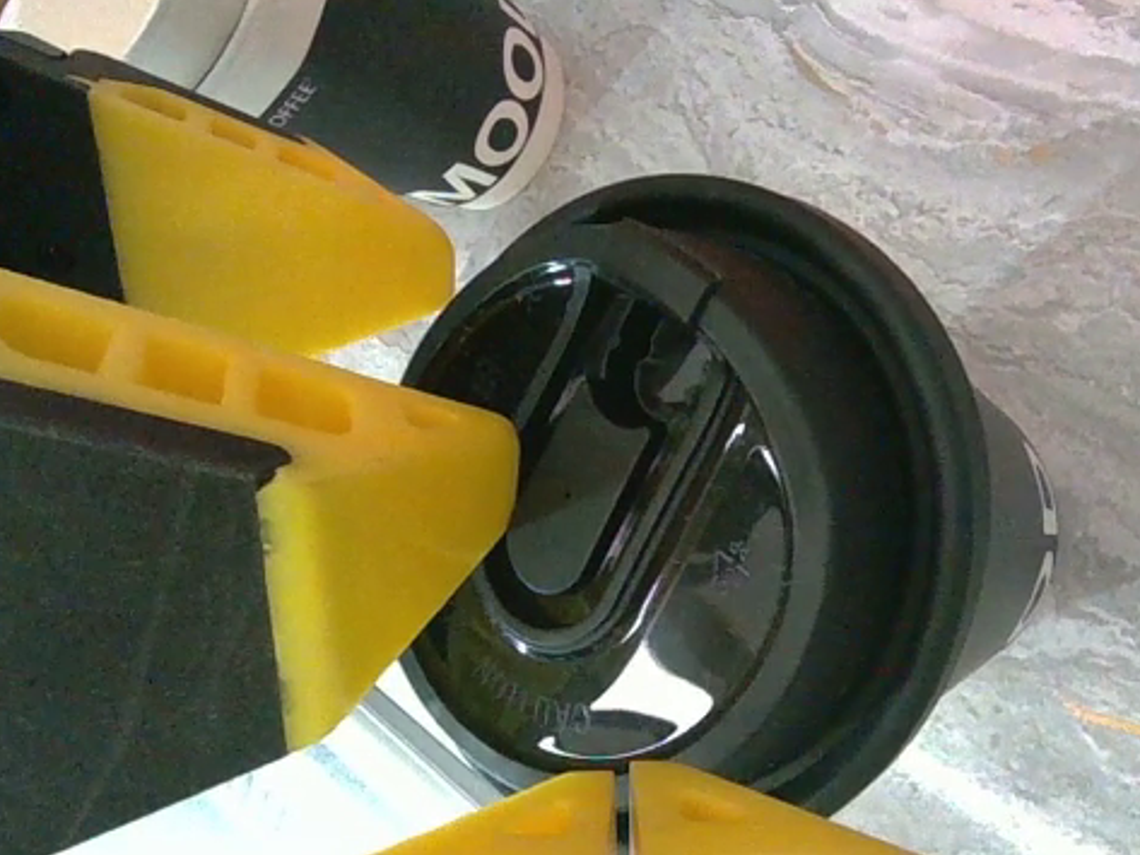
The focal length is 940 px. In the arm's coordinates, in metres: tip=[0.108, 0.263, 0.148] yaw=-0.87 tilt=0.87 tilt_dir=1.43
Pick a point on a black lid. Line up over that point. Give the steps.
Black lid: pixel (635, 480)
Spot straight below the gripper: (1015, 699)
Gap right in the image: about -0.007 m
Gap up in the image: about 0.036 m
Image right, in the arm's axes = (cos(yaw), sin(yaw)) = (cos(-0.87), sin(-0.87)) = (0.645, -0.764)
Image up, in the arm's axes = (-sin(yaw), cos(yaw)) = (0.764, 0.645)
Move = gap right * image right + gap up * image up = -0.007 * (0.645, -0.764) + 0.036 * (0.764, 0.645) = (0.023, 0.029) m
Goal = tip + move = (0.108, 0.263) + (0.023, 0.029) = (0.131, 0.292) m
Length of the move = sqrt(0.023^2 + 0.029^2) = 0.037 m
Lined up before moving (within 0.02 m)? 0.037 >= 0.02, so no
